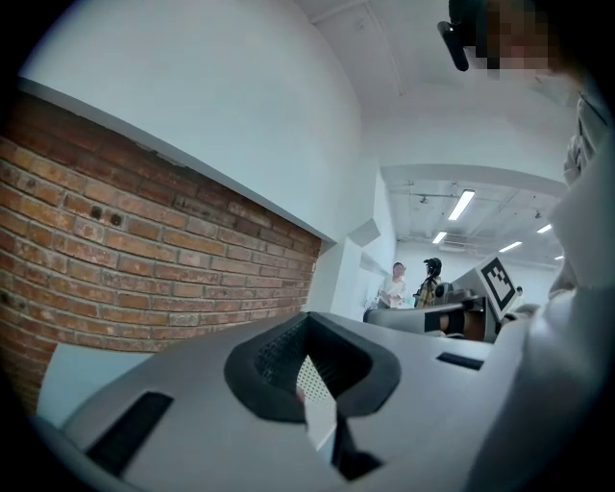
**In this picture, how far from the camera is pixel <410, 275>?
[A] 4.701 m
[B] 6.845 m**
A

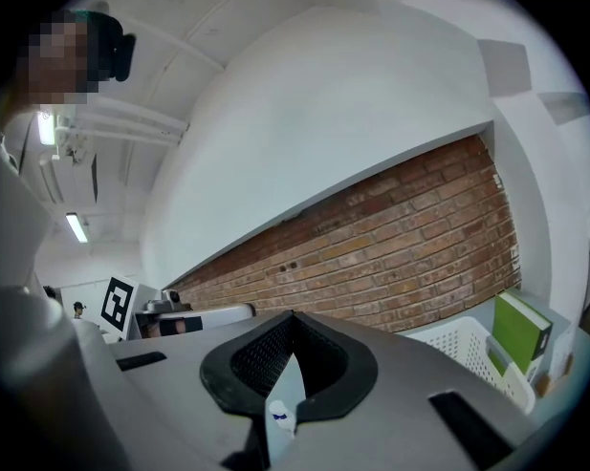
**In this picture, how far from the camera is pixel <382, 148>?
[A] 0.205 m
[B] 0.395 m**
B

